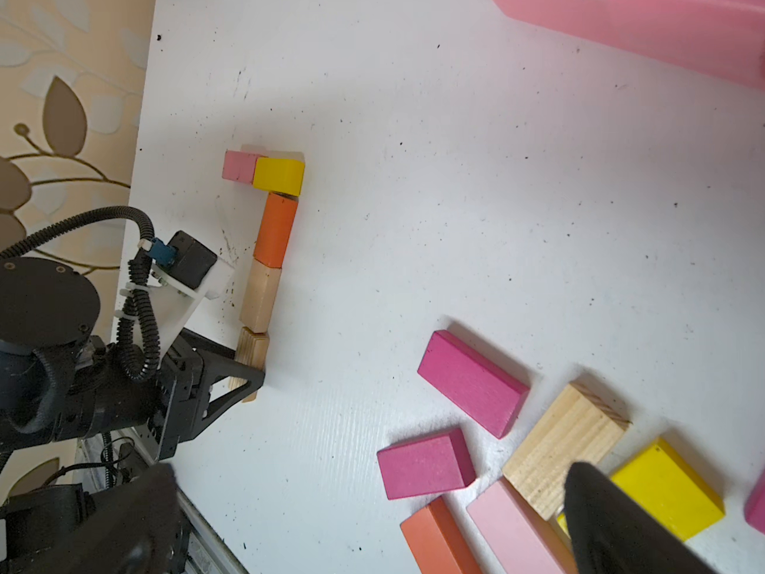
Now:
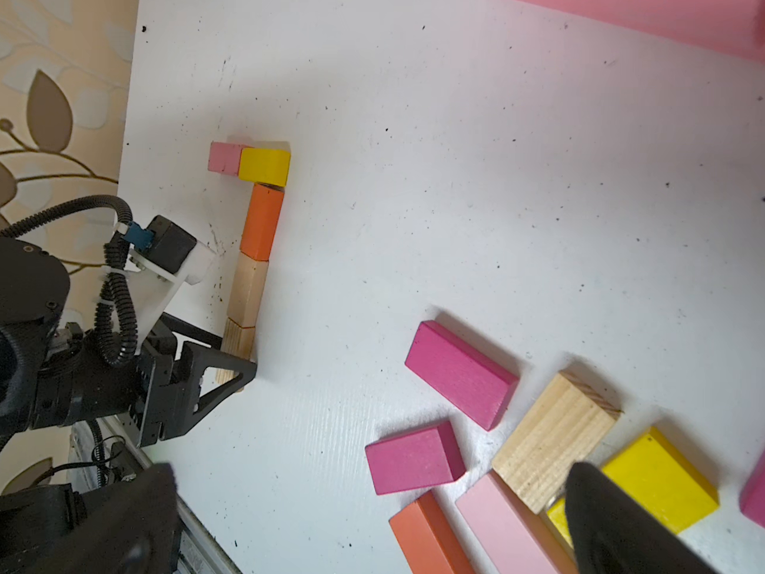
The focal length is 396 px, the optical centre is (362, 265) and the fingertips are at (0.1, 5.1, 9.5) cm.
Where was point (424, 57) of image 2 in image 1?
[439, 75]
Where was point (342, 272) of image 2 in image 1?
[355, 281]
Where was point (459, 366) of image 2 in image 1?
[470, 375]
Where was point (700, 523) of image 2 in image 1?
[706, 531]
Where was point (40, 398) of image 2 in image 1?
[64, 412]
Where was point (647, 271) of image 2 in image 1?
[655, 287]
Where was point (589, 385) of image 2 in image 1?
[598, 396]
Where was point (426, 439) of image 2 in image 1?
[437, 446]
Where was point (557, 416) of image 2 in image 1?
[567, 426]
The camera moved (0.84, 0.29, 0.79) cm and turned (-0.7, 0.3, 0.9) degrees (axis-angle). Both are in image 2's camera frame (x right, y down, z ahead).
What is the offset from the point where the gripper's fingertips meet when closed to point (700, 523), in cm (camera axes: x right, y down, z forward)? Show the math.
Same point in image 1: (706, 531)
Lens distortion: small
Without the rotation = (706, 531) rotated by (0.7, -0.3, -0.9) degrees = (704, 518)
Parallax in y = 518 - 523 = -5 px, too small to triangulate
Estimated depth ≈ 16.2 cm
Right of the camera ≈ 13.9 cm
Down from the camera ≈ 9.9 cm
From the fingertips = (right, down, depth) - fingertips = (13.9, 9.9, 16.2) - (0.1, 5.1, 9.5) = (13.8, 4.8, 6.7) cm
Between the fingers? no
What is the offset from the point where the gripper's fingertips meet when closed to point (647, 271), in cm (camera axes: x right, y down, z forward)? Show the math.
Same point in image 1: (655, 287)
Lens distortion: small
Without the rotation = (655, 287) rotated by (0.7, -0.3, -0.9) degrees = (652, 278)
Parallax in y = 278 - 271 = 7 px, too small to triangulate
Estimated depth ≈ 17.7 cm
Right of the camera = (x - centre x) · depth / focal length = (647 - 362) · 17.7 / 396 = 12.7 cm
Down from the camera = (y - centre y) · depth / focal length = (271 - 265) · 17.7 / 396 = 0.3 cm
From the fingertips = (right, down, depth) - fingertips = (12.7, 0.3, 17.7) - (0.1, 5.1, 9.5) = (12.6, -4.8, 8.2) cm
Between the fingers? no
